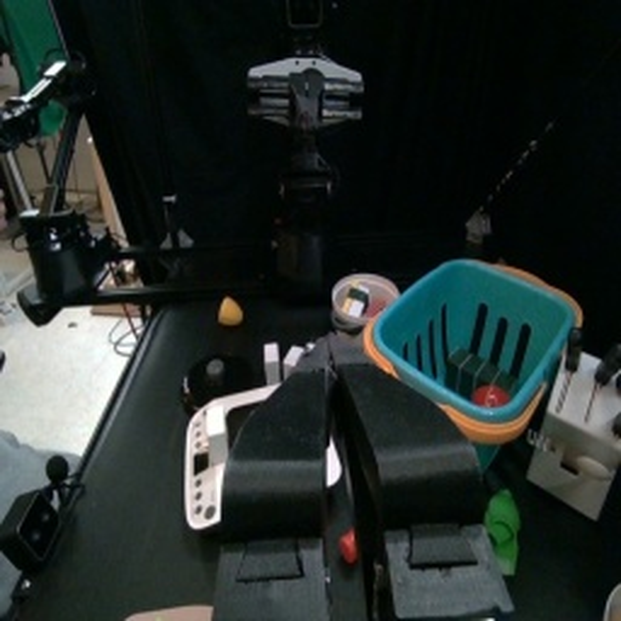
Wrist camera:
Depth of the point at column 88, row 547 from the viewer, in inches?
17 inches

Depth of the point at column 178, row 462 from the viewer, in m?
0.49 metres

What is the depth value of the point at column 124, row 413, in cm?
57 centimetres

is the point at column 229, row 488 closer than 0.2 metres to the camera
yes

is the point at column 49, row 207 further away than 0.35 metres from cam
yes

